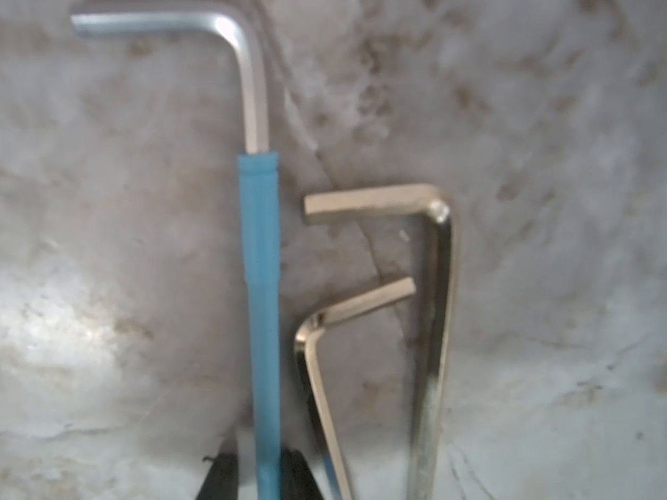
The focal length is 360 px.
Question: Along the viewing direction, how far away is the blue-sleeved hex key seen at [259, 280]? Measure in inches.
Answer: 2.8 inches

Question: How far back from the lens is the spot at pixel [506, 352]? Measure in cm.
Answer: 10.0 centimetres

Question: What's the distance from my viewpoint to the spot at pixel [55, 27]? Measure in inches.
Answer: 1.9 inches

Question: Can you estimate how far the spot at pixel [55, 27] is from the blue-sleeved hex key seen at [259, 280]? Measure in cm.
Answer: 5.2 centimetres

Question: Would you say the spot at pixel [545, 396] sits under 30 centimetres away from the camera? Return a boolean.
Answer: true

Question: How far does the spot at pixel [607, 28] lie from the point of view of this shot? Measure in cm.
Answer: 7.8 centimetres

